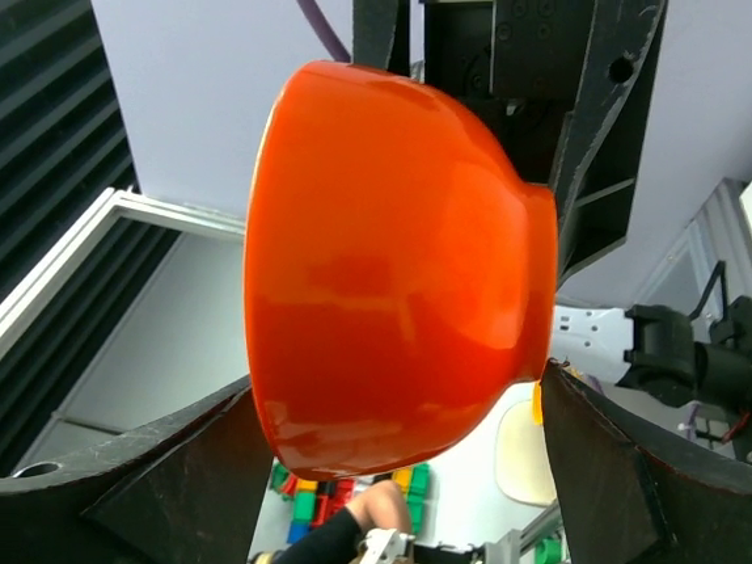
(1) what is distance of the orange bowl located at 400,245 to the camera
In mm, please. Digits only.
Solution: 96
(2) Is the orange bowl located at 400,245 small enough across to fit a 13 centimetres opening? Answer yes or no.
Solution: Yes.
